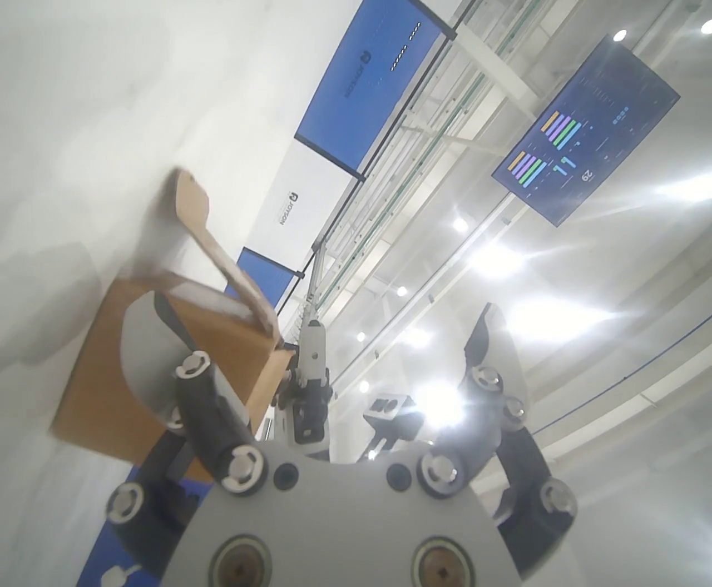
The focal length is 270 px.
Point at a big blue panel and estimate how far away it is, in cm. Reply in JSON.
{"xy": [372, 83], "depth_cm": 251.9}
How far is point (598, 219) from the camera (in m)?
3.318
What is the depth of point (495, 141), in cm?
374.4
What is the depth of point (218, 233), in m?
0.278
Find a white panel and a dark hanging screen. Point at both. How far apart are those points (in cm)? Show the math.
White panel: at (300, 195), depth ≈ 308.8 cm
Dark hanging screen: at (584, 128), depth ≈ 242.2 cm
Offset in the image plane ≈ 291.1 cm
Depth offset = 308.8 − 242.2 = 66.6 cm
Distance = √(offset in the image plane² + depth offset²) = √(291.1² + 66.6²) = 298.6 cm
